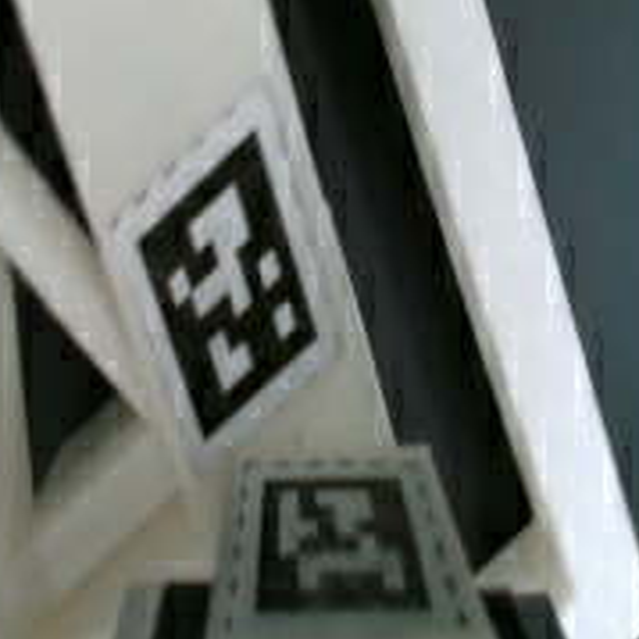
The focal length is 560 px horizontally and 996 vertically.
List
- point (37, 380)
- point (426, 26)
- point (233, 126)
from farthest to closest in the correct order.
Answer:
point (37, 380)
point (426, 26)
point (233, 126)

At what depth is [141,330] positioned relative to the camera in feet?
0.269

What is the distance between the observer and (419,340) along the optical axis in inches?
7.37

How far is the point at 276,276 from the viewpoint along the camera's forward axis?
8.2 cm

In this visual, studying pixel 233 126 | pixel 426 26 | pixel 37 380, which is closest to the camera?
pixel 233 126

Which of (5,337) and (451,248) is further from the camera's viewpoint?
(451,248)

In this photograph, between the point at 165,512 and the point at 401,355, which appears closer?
the point at 165,512

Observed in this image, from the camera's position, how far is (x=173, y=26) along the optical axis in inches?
2.99

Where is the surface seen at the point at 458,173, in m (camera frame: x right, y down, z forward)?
(0.036, -0.022, 0.150)

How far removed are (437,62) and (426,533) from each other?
93 millimetres

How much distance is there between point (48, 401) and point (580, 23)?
0.592ft

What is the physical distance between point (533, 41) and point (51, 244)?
14.5 centimetres

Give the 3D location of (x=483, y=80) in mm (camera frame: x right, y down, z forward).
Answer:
(42, -35, 147)

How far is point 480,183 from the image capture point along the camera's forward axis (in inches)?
5.93

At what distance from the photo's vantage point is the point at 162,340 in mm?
82

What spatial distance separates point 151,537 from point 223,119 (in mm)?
41

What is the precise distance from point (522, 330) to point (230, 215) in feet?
0.339

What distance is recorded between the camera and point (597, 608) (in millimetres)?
170

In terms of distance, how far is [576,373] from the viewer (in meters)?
0.160

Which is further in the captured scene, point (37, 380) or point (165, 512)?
point (37, 380)

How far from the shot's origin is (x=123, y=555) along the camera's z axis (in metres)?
0.094

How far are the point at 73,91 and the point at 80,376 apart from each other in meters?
0.116

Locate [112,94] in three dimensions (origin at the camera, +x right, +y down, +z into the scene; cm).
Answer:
(-2.9, -1.7, 7.7)
